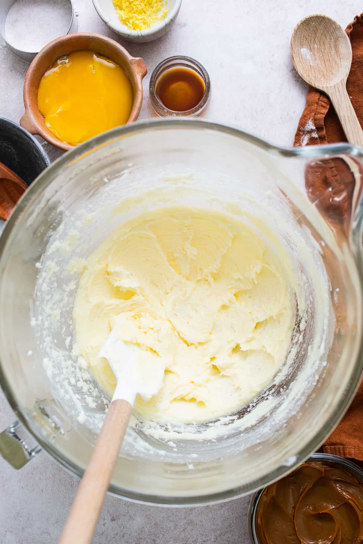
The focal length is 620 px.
Q: Depth of the small glass jar from the viewer?
A: ~539 mm.
Q: The terracotta bowl @ (x=67, y=48) is how far from the camera?
A: ~521 mm.
Q: Given point (x=290, y=30) and point (x=208, y=157), return the one closer to the camera.
A: Point (x=208, y=157).
Q: What distance is the bowl of yellow liquid @ (x=81, y=89) from the camera at?
A: ~526 mm.
Q: Is point (x=196, y=80) further away from the camera than point (x=297, y=244)? Answer yes or no.
A: Yes.
Q: need distance the bowl of yellow liquid @ (x=81, y=89) to the small glass jar @ (x=178, y=65)
A: ~87 mm.
Q: What is the distance between point (x=196, y=80) and the terracotta bowl @ (x=67, y=48), measured point to point?
A: ~112 mm.
